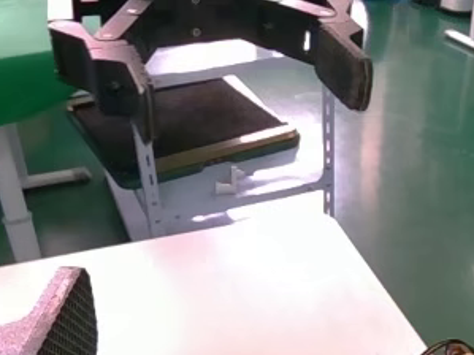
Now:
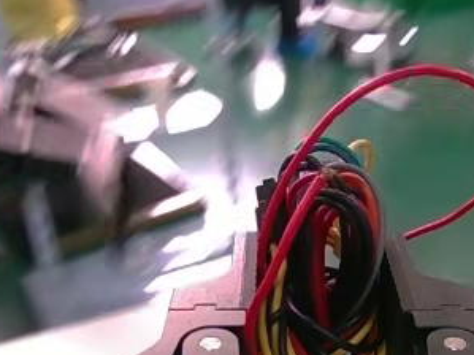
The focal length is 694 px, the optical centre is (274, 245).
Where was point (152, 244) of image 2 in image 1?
[240, 172]
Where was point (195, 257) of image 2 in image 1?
[283, 188]
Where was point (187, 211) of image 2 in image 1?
[278, 142]
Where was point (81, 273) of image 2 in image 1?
[173, 194]
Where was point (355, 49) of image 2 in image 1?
out of view
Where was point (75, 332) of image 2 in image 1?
[184, 238]
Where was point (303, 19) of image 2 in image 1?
out of view
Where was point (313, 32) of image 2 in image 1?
out of view
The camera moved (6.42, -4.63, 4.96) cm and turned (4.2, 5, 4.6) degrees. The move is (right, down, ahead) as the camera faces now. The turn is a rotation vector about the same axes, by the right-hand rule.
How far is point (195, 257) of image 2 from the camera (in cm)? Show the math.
Match in image 1: (283, 188)
Lens distortion: small
With the camera's turn undone = (283, 188) rotated by (-4.2, -5, -4.6) degrees = (220, 241)
Disparity in x = 220 − 195 = 25 px
Pixels from centre = 220 − 274 = -54 px
Depth = (focal length × move right − pixels from centre × move ahead) / disparity = (694 × 6.42 − (-54) × 4.96) / 25 = (4455.48 − (-267.84)) / 25 = 4723.32 / 25 = 188.9 cm
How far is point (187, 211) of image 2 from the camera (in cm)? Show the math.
Match in image 1: (278, 142)
Lens distortion: small
With the camera's turn undone = (278, 142) rotated by (-4.2, -5, -4.6) degrees = (211, 196)
Disparity in x = 211 − 187 = 24 px
Pixels from centre = 211 − 274 = -63 px
Depth = (focal length × move right − pixels from centre × move ahead) / disparity = (694 × 6.42 − (-63) × 4.96) / 24 = (4455.48 − (-312.48)) / 24 = 4767.96 / 24 = 198.7 cm
